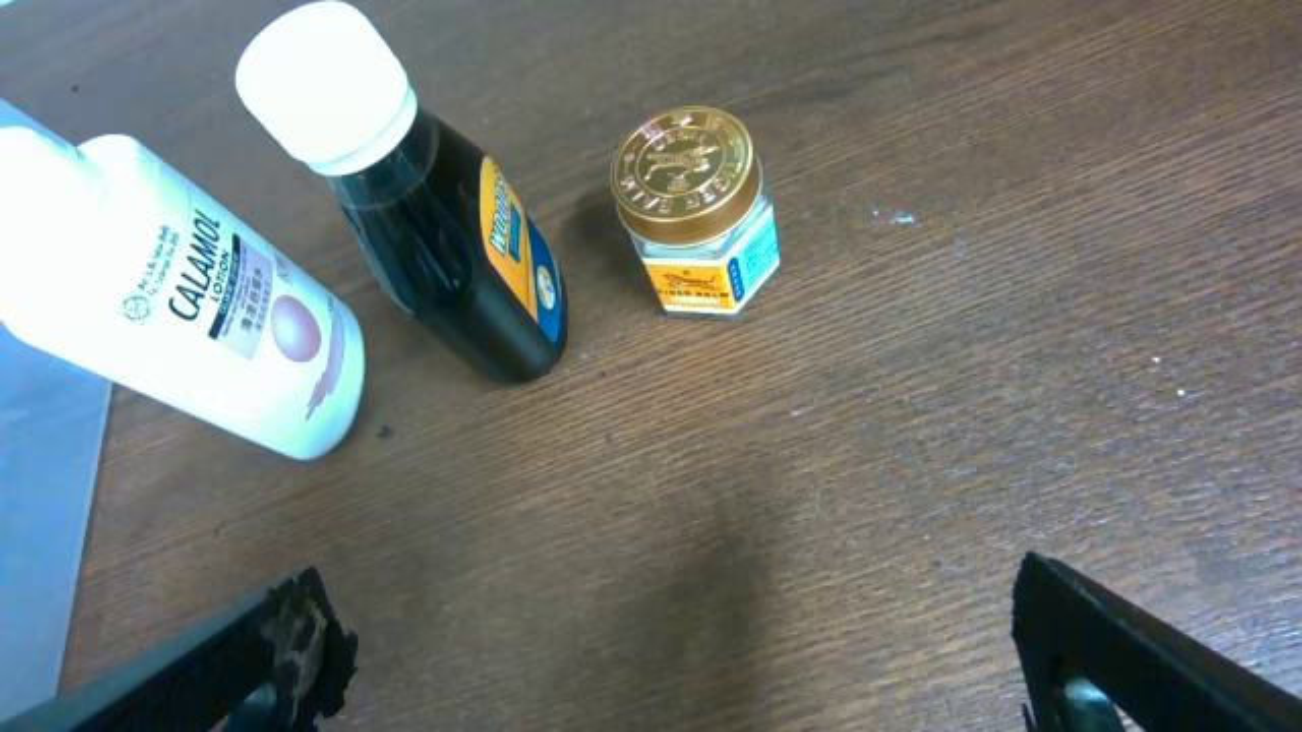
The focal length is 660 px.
> The spot occupied by the small gold-lidded jar @ (688, 186) is where the white bottle @ (151, 293) needs to end up; what move in the camera's left/right, up/down and forward/back directions gets it there? I need it in inches. Count right and up and forward as positive.
[5.1, 1.1, 0.4]
> Is the small gold-lidded jar narrow enough for a 3 inches grip?
Yes
> For the small gold-lidded jar, the stationary target, which direction must the white cap @ (322, 88) be moved horizontally in the image?
right
> Up or down in the image: which way must the white cap @ (322, 88) move to reach the white bottle?
down
> With the container @ (454, 245) as the reference, is the white bottle to its left or right in the image?
left
> Moving the container @ (454, 245) toward the white cap @ (322, 88): up or down, as seen in the picture?
up
